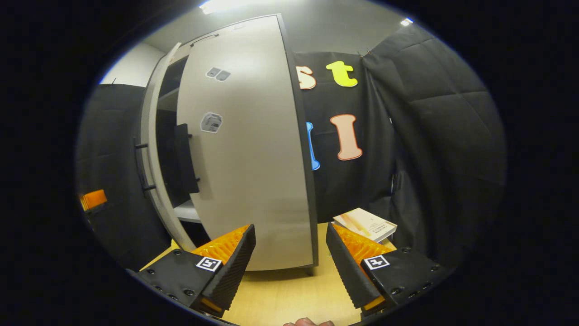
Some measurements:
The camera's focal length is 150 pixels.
Where in the image do you see the book, and how far from the camera (in inches)? x=365, y=224, 20 in
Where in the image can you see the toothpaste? not in this picture
